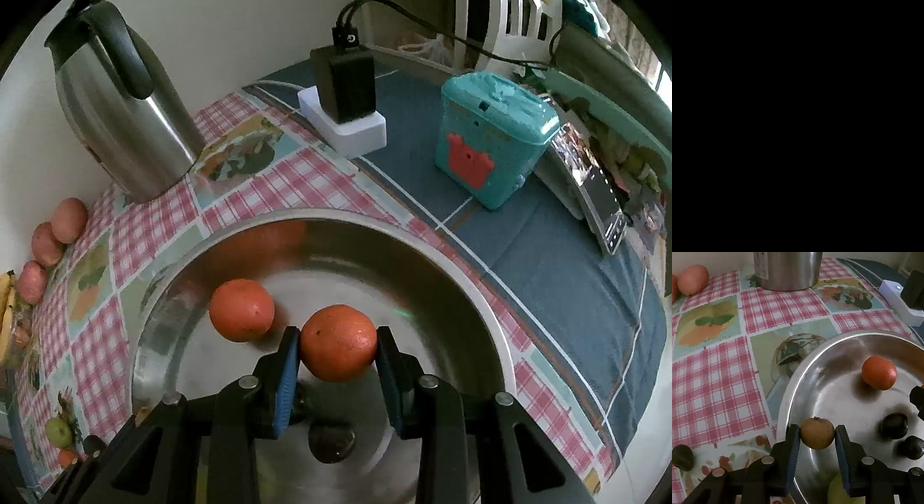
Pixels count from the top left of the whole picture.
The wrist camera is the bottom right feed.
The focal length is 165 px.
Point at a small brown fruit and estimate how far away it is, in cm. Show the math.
Position in the image: (817, 432)
Endpoints: (814, 449), (819, 417)
Size in the image = √((819 − 814)² + (449 − 417)²) = 32 px
Physical size ≈ 2.3 cm
Depth = focal length × physical size ÷ size in the image = 165 × 2.3 ÷ 32 = 11.9 cm
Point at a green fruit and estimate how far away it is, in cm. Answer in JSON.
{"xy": [843, 502], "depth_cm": 10.0}
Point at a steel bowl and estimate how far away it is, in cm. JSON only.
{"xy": [866, 336], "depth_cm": 17.6}
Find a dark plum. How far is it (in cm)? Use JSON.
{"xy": [682, 457], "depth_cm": 10.6}
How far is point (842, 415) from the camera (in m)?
0.17
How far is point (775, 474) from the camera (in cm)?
7.0
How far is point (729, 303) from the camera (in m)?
0.22
